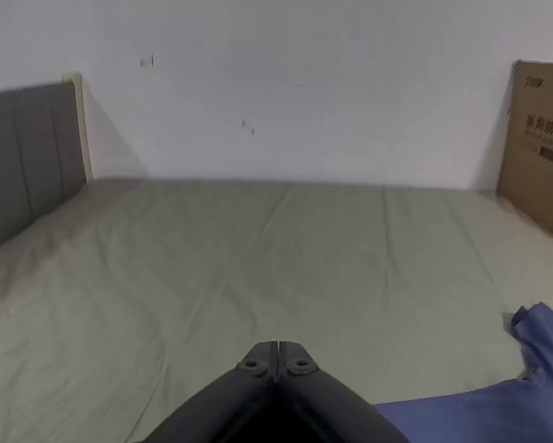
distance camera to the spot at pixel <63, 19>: 0.813 m
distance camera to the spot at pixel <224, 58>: 0.887 m
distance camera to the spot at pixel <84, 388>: 0.306 m
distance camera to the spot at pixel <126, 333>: 0.399 m
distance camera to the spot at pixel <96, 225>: 0.694 m
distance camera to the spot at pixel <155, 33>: 0.852 m
